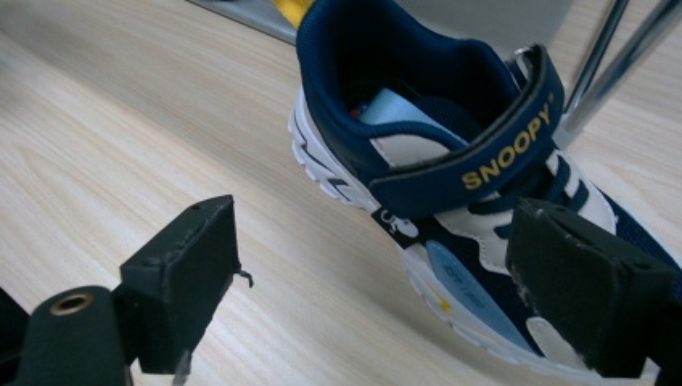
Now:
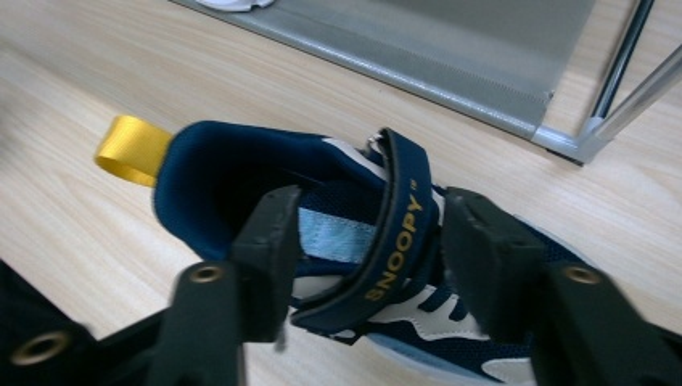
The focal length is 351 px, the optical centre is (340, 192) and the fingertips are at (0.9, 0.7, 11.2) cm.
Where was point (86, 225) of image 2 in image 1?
[41, 201]
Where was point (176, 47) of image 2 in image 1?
[156, 31]
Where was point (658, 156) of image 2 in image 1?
[626, 156]
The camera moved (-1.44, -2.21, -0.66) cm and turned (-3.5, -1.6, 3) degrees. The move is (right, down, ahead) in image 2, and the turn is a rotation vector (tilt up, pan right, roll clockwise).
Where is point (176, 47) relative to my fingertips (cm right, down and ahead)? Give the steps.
Match in image 1: (156, 31)
Lens distortion: small
With the camera's turn undone = (156, 31) rotated by (3.5, 1.6, -3) degrees = (154, 17)
Parallax in y = 17 - 47 = -30 px
Pixels from centre = 17 - 192 = -175 px
Depth = (focal length * move down - pixels from centre * move ahead) / parallax = (351 * (-2.21) - (-175) * (-0.66)) / (-30) = (-775.71 - 115.5) / (-30) = -891.21 / (-30) = 29.7 cm
Right of the camera ≈ -14.0 cm
Down from the camera ≈ -12.4 cm
From the fingertips = (right, down, depth) - fingertips = (-14.0, -12.4, 29.7) - (0.9, 0.7, 11.2) = (-14.9, -13.1, 18.5) cm
Between the fingers? no
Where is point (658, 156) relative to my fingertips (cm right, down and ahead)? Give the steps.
Match in image 1: (626, 156)
Lens distortion: small
With the camera's turn undone = (626, 156) rotated by (3.5, 1.6, -3) degrees = (643, 117)
Parallax in y = 117 - 156 = -39 px
Pixels from centre = 117 - 192 = -75 px
Depth = (focal length * move down - pixels from centre * move ahead) / parallax = (351 * (-2.21) - (-75) * (-0.66)) / (-39) = (-775.71 - 49.5) / (-39) = -825.21 / (-39) = 21.2 cm
Right of the camera ≈ 19.4 cm
Down from the camera ≈ -2.2 cm
From the fingertips = (right, down, depth) - fingertips = (19.4, -2.2, 21.2) - (0.9, 0.7, 11.2) = (18.5, -2.9, 10.0) cm
Between the fingers? no
